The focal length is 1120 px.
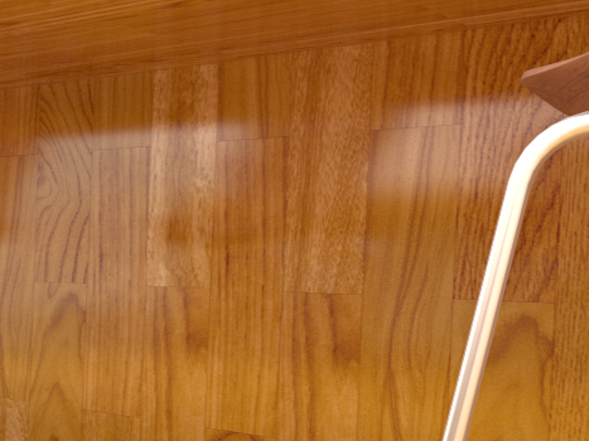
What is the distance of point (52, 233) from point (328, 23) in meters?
0.61

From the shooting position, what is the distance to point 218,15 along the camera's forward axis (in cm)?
124

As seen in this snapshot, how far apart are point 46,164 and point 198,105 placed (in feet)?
1.01

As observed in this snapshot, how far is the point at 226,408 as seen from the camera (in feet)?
4.76

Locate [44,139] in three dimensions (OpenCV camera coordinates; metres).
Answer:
(-0.38, -0.13, 1.69)

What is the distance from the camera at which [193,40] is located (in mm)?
1372

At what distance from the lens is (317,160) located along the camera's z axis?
1.40 m

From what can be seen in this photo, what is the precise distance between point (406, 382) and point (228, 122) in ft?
1.39

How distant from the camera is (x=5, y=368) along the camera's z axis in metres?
1.71

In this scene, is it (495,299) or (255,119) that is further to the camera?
(255,119)

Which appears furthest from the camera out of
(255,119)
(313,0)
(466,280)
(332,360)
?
(255,119)

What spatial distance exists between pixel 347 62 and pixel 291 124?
105 mm

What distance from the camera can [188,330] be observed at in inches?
59.0

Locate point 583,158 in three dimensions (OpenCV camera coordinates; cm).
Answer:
(30, -6, 121)

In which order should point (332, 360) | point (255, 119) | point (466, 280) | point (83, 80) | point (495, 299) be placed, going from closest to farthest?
point (495, 299) → point (466, 280) → point (332, 360) → point (255, 119) → point (83, 80)

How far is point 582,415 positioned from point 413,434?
7.8 inches

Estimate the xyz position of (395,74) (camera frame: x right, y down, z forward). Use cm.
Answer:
(12, -17, 134)

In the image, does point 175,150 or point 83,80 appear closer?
point 175,150

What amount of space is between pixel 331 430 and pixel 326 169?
32cm

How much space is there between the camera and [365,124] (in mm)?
1363

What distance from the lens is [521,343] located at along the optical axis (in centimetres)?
123

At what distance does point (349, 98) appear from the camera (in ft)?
4.52
